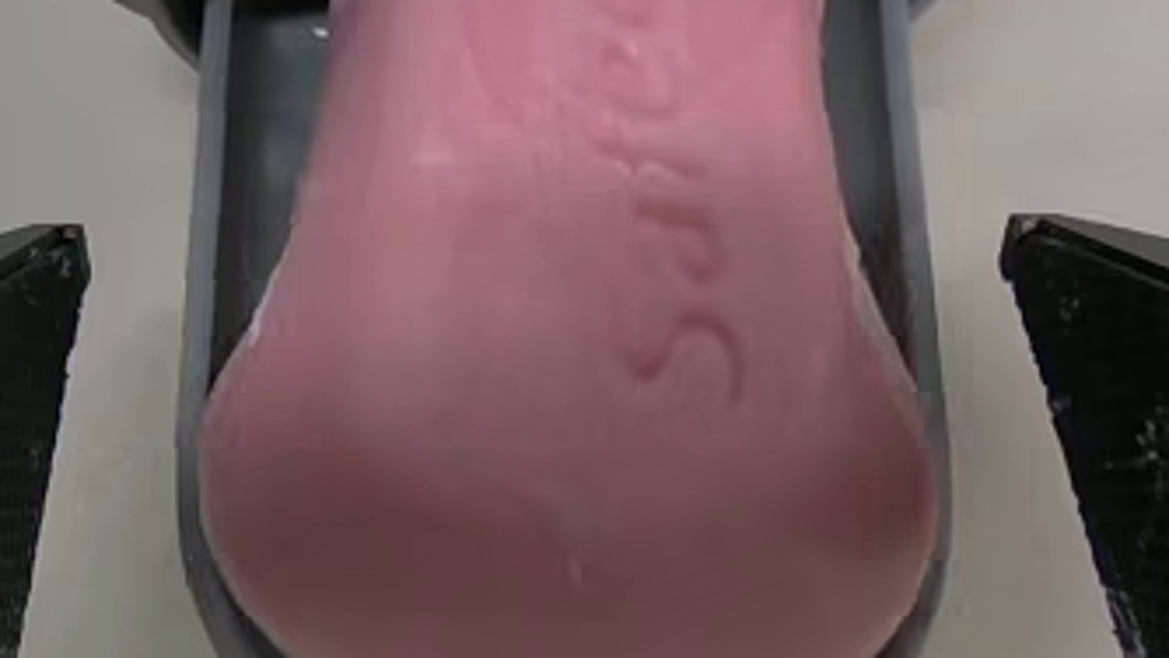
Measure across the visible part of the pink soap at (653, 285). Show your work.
Real size ≈ 4.0 cm
Edge pixels: (269, 299), (860, 278)
Apparent size = √((860 − 269)² + (299 − 278)²) = 591 px
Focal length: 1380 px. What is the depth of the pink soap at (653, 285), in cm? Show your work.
Distance from the camera = focal length × real size / apparent size = 1380 × 4.0 / 591 = 9.3 cm
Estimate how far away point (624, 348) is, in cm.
8.8
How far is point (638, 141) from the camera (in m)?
0.09
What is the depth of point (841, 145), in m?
0.12
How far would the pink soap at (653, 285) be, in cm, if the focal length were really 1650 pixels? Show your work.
Distance from the camera = focal length × real size / apparent size = 1650 × 4.0 / 591 = 11.2 cm
